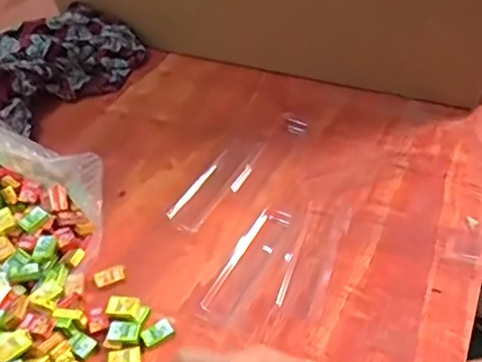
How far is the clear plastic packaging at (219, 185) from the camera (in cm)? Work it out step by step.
Edge pixels: (258, 142), (176, 227)
Actual span ≈ 12.3 cm
Span in pixels = √((258 − 176)² + (227 − 142)²) = 118 px
Focal length ≈ 560 px
Distance from the camera = focal length × actual span ÷ span in pixels = 560 × 12.3 ÷ 118 = 58.4 cm
